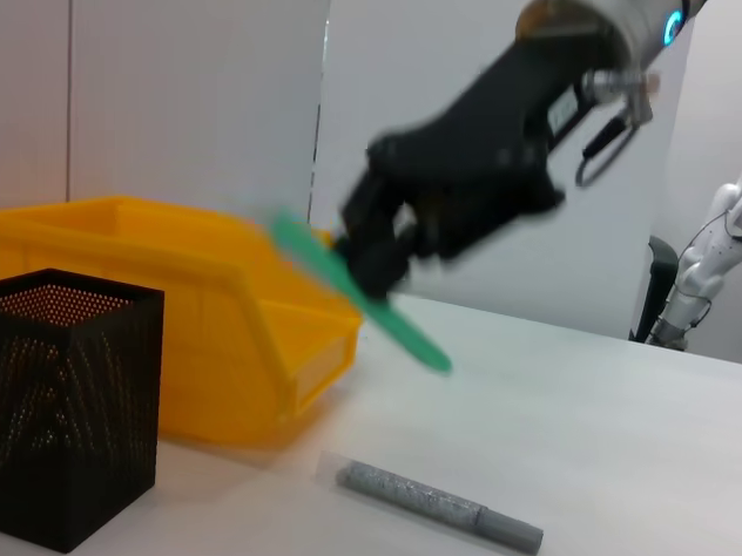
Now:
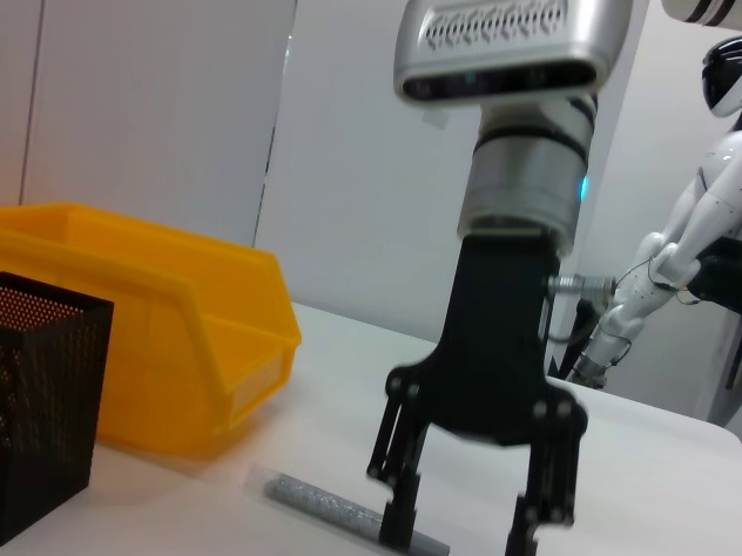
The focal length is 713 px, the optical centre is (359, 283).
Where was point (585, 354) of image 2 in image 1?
[662, 318]
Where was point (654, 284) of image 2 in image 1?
[732, 238]
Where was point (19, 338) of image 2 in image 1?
[65, 333]
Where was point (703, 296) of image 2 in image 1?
out of view
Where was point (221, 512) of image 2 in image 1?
[293, 504]
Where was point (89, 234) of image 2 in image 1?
[139, 226]
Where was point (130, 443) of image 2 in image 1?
[196, 438]
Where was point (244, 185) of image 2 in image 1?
[294, 167]
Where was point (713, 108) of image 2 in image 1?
out of view
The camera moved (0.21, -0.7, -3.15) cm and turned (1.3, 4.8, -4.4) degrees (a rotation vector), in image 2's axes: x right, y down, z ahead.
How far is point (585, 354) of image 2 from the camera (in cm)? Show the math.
Match in image 1: (662, 318)
Lens distortion: small
With the camera's turn undone = (662, 318) rotated by (-1.3, -4.8, 4.4) degrees = (590, 353)
Shift in x = 590 - 585 = 5 px, too small to triangulate
Depth ≈ 201.9 cm
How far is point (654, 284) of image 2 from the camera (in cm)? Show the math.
Match in image 1: (732, 238)
Lens distortion: small
With the camera's turn undone = (732, 238) rotated by (-1.3, -4.8, 4.4) degrees = (660, 281)
Shift in x = 660 - 654 = 6 px, too small to triangulate
Depth ≈ 186.1 cm
